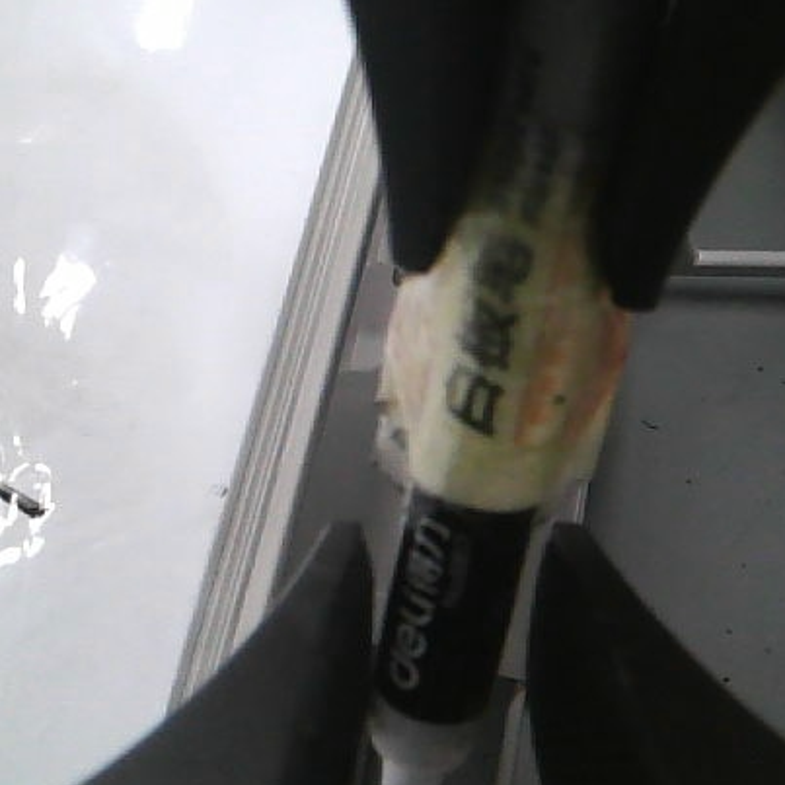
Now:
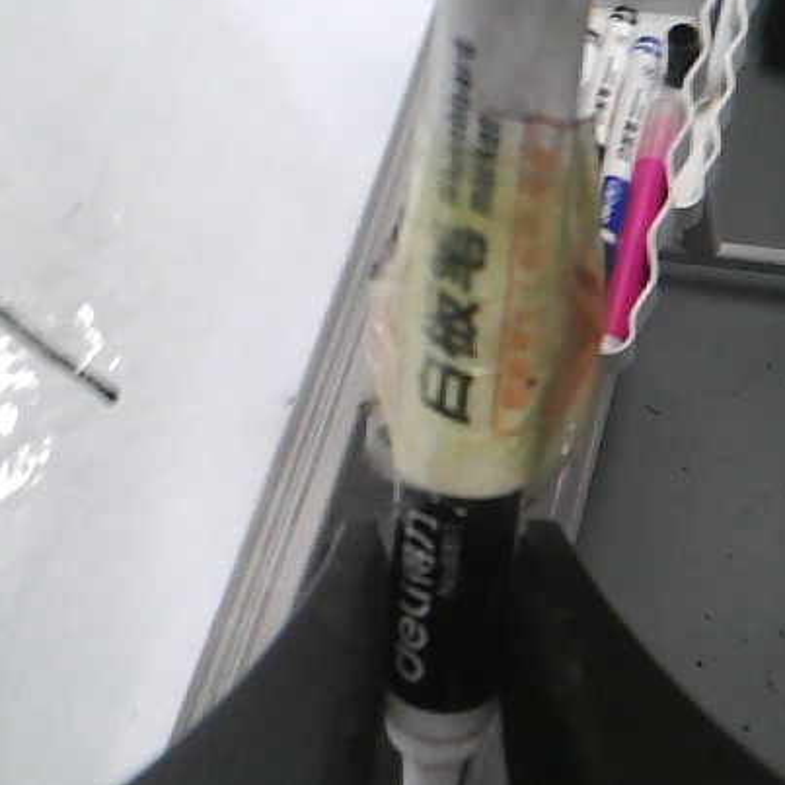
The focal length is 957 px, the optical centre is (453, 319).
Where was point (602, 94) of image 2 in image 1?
hidden
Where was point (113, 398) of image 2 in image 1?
[38, 512]
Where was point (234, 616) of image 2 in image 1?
hidden
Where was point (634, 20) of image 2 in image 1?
hidden
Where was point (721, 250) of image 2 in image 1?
[699, 258]
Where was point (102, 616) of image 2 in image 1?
[45, 736]
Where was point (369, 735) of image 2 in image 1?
on the gripper
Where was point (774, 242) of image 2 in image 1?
[752, 245]
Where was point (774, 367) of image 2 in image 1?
[766, 369]
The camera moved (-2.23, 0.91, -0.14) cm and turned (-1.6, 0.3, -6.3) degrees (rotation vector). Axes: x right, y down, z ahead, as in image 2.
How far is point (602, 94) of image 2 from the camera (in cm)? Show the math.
Match in image 1: hidden, so can't triangulate
Depth by eye ~ 45.9 cm
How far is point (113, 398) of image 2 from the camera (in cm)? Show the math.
Match in image 1: (38, 512)
Lens distortion: small
With the camera's turn undone = (38, 512) rotated by (1.6, -0.3, 6.3) degrees = (17, 438)
Parallax in x = 17 - 113 = -96 px
Pixels from centre = 17 - 453 = -436 px
Depth = (focal length * move right - pixels from centre * move ahead) / parallax = (957 * (-2.23) - (-436) * (-0.14)) / (-96) = (-2134.11 - 61.04) / (-96) = -2195.15 / (-96) = 22.9 cm
